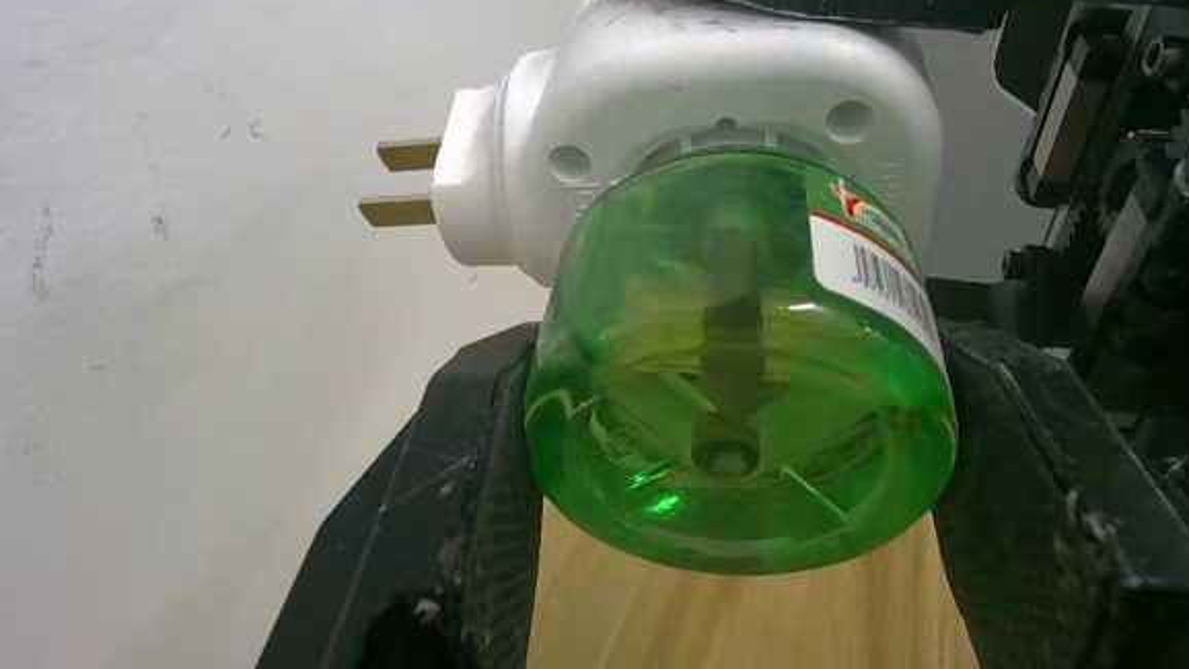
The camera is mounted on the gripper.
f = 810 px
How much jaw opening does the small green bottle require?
I'd estimate 3.9 centimetres.
